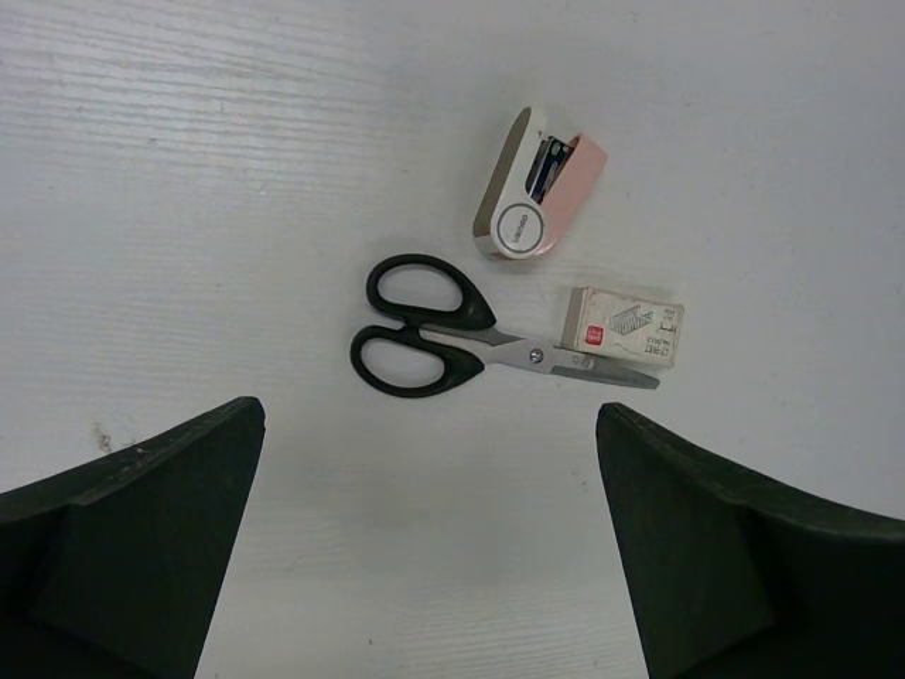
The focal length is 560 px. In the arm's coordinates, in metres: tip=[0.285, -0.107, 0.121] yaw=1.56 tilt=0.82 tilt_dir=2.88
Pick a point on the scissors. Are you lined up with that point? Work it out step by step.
Scissors: pixel (463, 338)
Spot straight below the gripper: (374, 364)
Gap right in the picture ≈ 0.040 m
Gap up in the picture ≈ 0.011 m
Picture right, in the arm's axes = (cos(yaw), sin(yaw)) = (cos(1.56), sin(1.56)) = (0.011, 1.000)
Picture up, in the arm's axes = (-sin(yaw), cos(yaw)) = (-1.000, 0.011)
Move = gap right × picture right + gap up × picture up = 0.040 × (0.011, 1.000) + 0.011 × (-1.000, 0.011) = (-0.011, 0.040) m
New position = tip + move = (0.285, -0.107) + (-0.011, 0.040) = (0.274, -0.067) m
Length of the move = √((-0.011)² + 0.040²) = 0.041 m
Lined up (within 0.02 m)? 0.041 ≥ 0.02, so no
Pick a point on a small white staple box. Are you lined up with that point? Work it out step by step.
Small white staple box: pixel (608, 324)
Spot straight below the gripper: (374, 364)
Gap right in the picture ≈ 0.107 m
Gap up in the picture ≈ 0.017 m
Picture right, in the arm's axes = (cos(yaw), sin(yaw)) = (cos(1.56), sin(1.56)) = (0.011, 1.000)
Picture up, in the arm's axes = (-sin(yaw), cos(yaw)) = (-1.000, 0.011)
Move = gap right × picture right + gap up × picture up = 0.107 × (0.011, 1.000) + 0.017 × (-1.000, 0.011) = (-0.016, 0.107) m
New position = tip + move = (0.285, -0.107) + (-0.016, 0.107) = (0.269, 0.000) m
Length of the move = √((-0.016)² + 0.107²) = 0.108 m
Lined up (within 0.02 m)? 0.108 ≥ 0.02, so no
